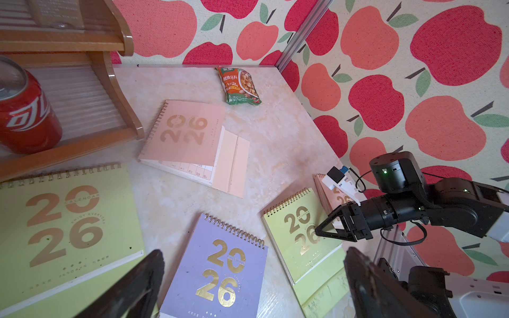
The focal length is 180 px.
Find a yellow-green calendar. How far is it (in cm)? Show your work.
Location: (71, 231)
Endpoints: (52, 173), (73, 288)
Apparent size = √((73 - 52)² + (288 - 173)²) = 117 px
Physical size ≈ 14.5 cm
Depth = focal length × physical size / apparent size = 180 × 14.5 / 117 = 22.3 cm
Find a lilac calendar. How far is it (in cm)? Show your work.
Location: (216, 284)
Endpoints: (180, 263), (259, 297)
Apparent size = √((259 - 180)² + (297 - 263)²) = 86 px
Physical size ≈ 14.5 cm
Depth = focal length × physical size / apparent size = 180 × 14.5 / 86 = 30.3 cm
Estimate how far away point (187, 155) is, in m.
0.319
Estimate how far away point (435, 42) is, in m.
0.480
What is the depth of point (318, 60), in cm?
70.3
